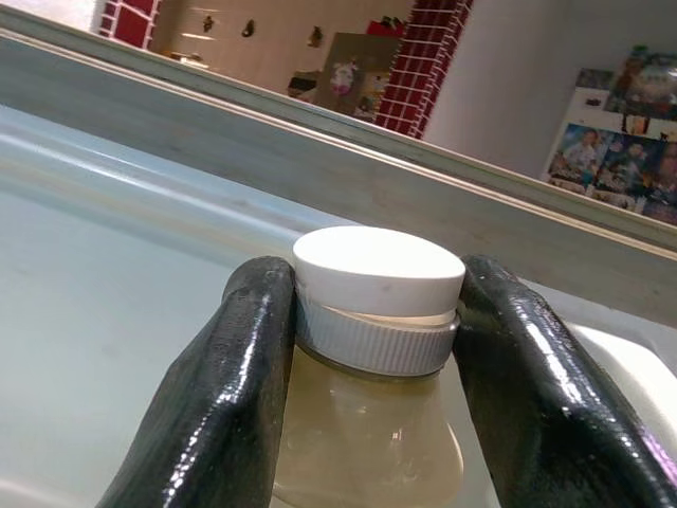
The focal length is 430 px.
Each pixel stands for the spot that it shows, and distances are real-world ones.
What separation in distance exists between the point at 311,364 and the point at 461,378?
3.1 centimetres

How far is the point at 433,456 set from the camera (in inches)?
3.55

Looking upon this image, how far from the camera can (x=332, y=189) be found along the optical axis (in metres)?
0.174

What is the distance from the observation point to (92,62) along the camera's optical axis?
173 mm

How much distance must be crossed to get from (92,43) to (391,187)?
14.0cm

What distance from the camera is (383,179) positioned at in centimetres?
17.1

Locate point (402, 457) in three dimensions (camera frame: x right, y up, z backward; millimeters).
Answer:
(13, -43, -87)

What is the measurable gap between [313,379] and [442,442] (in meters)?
0.033

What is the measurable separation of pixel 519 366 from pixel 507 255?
11.7 centimetres

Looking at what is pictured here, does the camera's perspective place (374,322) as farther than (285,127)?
No

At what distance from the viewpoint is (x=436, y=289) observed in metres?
0.080

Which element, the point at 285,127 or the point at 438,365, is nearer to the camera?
the point at 438,365

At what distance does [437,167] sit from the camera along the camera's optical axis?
17.8 cm

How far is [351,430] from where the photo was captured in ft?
0.279

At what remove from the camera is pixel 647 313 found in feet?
0.573

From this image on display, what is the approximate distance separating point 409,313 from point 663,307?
0.153 m

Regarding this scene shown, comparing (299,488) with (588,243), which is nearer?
(299,488)

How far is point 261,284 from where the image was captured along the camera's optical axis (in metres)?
0.077

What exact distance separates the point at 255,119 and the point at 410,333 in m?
0.122

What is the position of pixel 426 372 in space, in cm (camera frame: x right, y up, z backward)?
(1.7, -2.4, -8.4)

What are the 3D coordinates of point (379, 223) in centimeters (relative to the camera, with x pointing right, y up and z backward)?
(1.7, 1.1, -17.6)
